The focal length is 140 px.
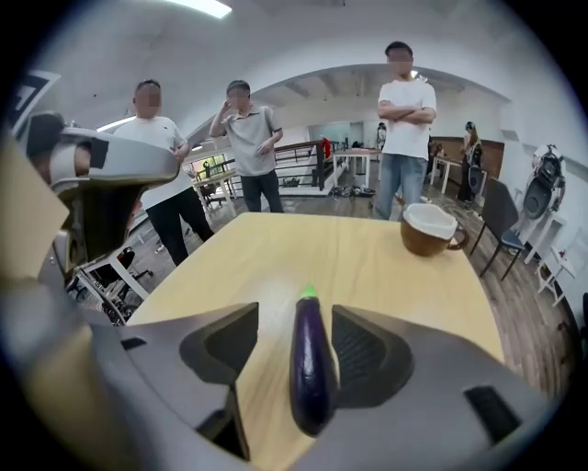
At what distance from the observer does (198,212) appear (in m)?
1.075

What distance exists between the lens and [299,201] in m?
2.679

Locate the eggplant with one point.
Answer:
[310, 368]

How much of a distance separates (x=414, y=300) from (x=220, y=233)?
1.502 feet

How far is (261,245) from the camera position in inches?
11.86

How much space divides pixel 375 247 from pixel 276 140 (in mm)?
1237

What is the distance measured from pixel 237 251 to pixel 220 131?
4.272 feet

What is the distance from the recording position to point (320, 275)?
21.5 centimetres

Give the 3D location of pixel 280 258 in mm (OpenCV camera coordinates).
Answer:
(-29, 41, 260)

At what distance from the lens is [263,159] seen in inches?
45.23

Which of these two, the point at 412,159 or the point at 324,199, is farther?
the point at 324,199

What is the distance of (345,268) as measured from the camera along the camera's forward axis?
0.716 feet

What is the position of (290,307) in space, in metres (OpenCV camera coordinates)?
(-0.007, 0.098, 0.178)

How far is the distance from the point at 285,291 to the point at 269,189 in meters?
1.315

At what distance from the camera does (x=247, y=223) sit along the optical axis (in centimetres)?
40.1

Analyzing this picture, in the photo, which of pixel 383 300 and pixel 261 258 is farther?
pixel 261 258

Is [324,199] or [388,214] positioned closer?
[388,214]

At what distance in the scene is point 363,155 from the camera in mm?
2248
